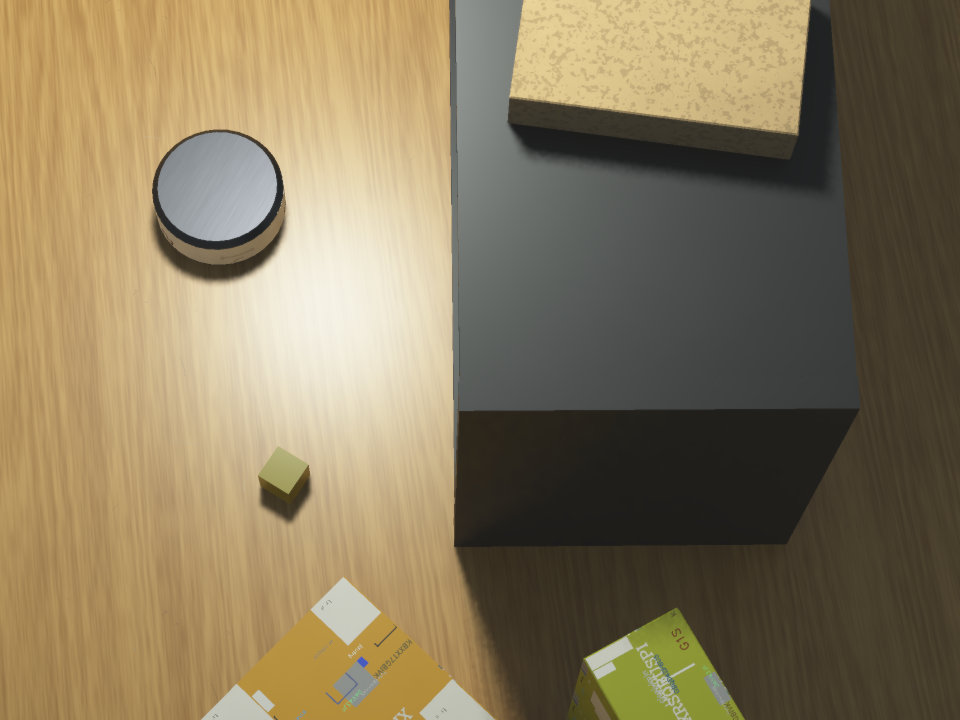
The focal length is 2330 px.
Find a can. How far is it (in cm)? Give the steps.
Location: (219, 197)
Endpoints: (209, 130), (228, 263)
Apparent span = sqrt((228 - 209)**2 + (263 - 130)**2) = 134 px
Physical span ~ 8.9 cm
Distance from the camera = focal length * physical span / apparent span = 2330 * 8.9 / 134 = 154.8 cm
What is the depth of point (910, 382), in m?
1.505
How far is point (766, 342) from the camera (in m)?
1.227
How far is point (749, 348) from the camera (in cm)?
122.6
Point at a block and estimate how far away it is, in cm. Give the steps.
Location: (284, 475)
Endpoints: (272, 492), (295, 457)
Apparent span = sqrt((295 - 272)**2 + (492 - 457)**2) = 42 px
Physical span ~ 2.6 cm
Distance from the camera = focal length * physical span / apparent span = 2330 * 2.6 / 42 = 144.2 cm
